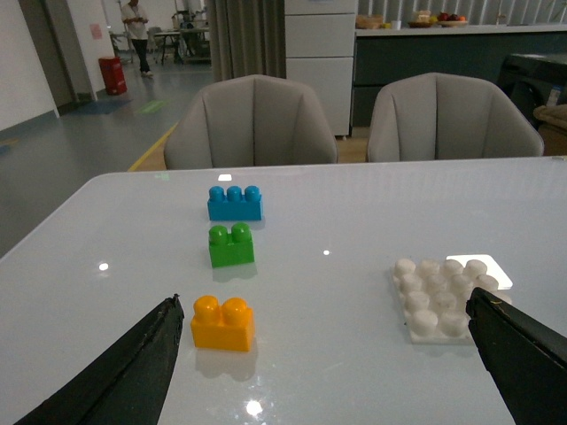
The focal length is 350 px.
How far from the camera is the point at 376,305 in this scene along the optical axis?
0.45 meters

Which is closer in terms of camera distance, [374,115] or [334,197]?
[334,197]

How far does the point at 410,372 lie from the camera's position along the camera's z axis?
1.212 feet

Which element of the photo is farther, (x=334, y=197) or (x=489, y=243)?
(x=334, y=197)

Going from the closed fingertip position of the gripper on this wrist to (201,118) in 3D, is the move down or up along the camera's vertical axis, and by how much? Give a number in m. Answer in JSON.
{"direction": "up", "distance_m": 0.308}

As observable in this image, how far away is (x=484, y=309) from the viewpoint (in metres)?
0.09

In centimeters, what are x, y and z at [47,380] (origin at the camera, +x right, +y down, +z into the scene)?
(-25.4, 17.4, 37.7)

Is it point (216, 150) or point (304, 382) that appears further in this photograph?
point (216, 150)

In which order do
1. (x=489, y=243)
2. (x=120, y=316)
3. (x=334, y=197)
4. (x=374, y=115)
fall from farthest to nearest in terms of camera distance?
(x=374, y=115) > (x=334, y=197) > (x=489, y=243) > (x=120, y=316)

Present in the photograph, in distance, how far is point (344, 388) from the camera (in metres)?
0.36

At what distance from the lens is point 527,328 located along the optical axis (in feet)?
0.26

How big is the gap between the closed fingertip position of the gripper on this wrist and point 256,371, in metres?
0.31

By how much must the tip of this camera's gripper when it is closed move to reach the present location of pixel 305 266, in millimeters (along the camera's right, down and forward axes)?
(23, 52, 429)

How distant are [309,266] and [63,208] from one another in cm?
54.1

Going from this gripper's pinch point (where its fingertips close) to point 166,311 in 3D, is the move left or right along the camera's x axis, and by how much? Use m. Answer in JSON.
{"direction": "left", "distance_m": 0.039}

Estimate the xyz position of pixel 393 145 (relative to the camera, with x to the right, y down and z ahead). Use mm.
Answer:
(314, -207, 1008)

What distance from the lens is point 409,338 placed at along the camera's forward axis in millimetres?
407

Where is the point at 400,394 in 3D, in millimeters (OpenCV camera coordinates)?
(116, 175, 349)

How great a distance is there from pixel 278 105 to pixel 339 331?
756 mm

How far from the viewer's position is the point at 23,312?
0.47 meters

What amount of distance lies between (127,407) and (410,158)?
3.560 ft

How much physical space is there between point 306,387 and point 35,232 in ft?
1.90

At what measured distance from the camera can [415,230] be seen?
611 mm

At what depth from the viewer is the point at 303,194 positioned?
75.1cm

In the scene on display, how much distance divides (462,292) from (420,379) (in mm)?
131

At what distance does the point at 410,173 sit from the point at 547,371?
0.81m

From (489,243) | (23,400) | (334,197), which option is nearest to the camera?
(23,400)
